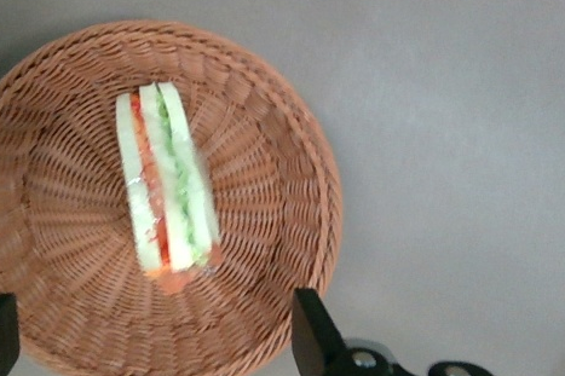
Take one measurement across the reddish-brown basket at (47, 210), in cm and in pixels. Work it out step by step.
Actual span ≈ 29.0 cm
Opposite edges: (24, 59), (275, 354)
Apparent span = sqrt((275 - 24)^2 + (354 - 59)^2) = 387 px
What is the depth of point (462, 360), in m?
0.42
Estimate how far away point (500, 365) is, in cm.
42.3
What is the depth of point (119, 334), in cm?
39.8
